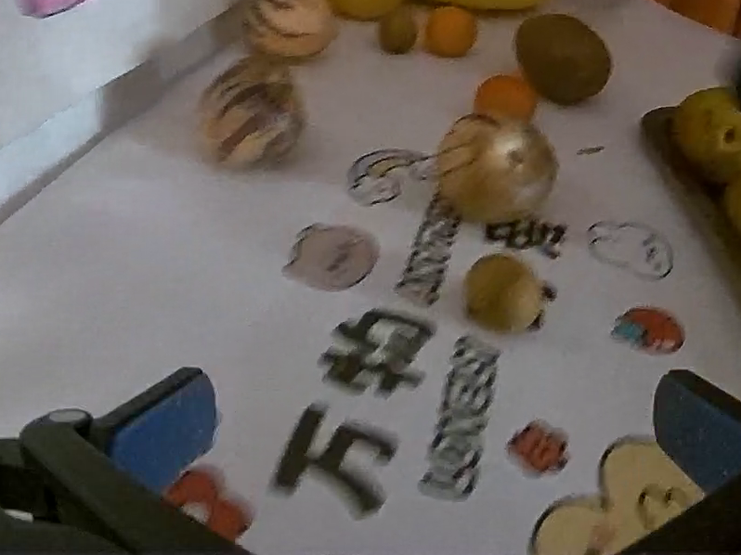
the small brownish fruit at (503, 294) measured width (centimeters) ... 3.2
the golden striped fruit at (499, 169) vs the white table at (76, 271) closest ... white table
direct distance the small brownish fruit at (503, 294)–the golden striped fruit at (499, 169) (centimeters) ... 6.2
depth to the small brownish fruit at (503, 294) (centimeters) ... 23.4
